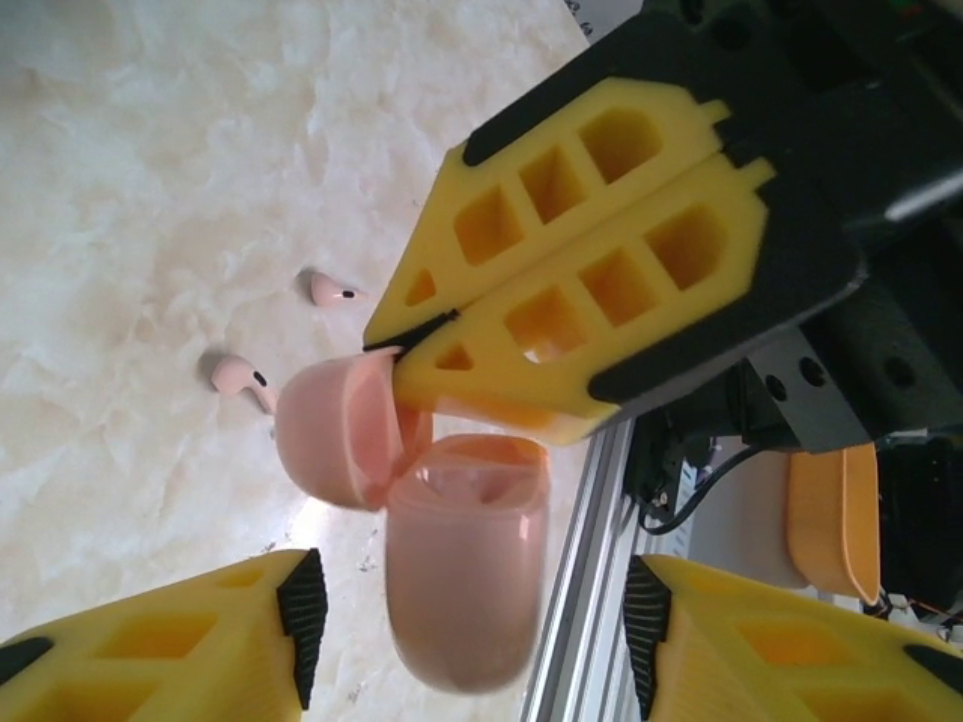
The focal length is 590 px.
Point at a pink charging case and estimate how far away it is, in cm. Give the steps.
Position in the image: (467, 497)
Edge pixels: (351, 356), (532, 649)
Size in the image = √((532 − 351)² + (649 − 356)²) = 344 px
True size ≈ 5.0 cm
Depth = focal length × true size / size in the image = 590 × 5.0 / 344 = 8.6 cm
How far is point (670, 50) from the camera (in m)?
0.087
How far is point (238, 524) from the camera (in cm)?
23.9
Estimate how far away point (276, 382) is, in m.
0.259
